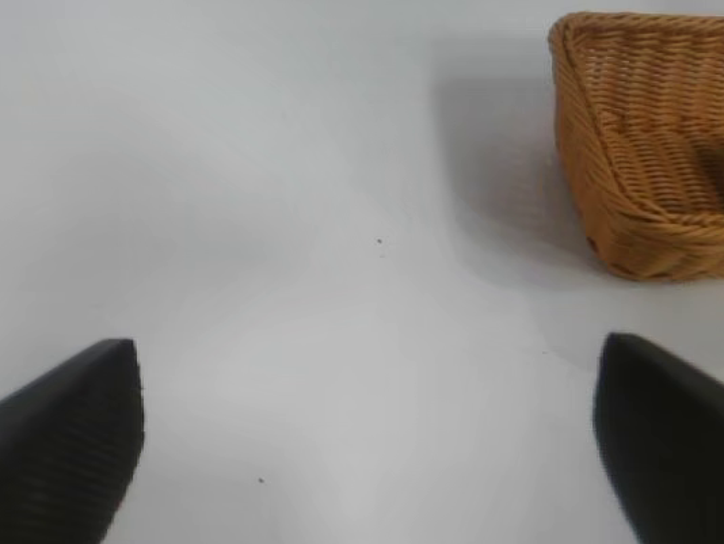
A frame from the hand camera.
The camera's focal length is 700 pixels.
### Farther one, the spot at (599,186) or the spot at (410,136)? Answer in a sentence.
My answer is the spot at (410,136).

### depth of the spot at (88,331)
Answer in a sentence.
It's 39.9 cm away.

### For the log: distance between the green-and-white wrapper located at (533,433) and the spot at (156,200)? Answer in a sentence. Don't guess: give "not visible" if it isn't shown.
not visible

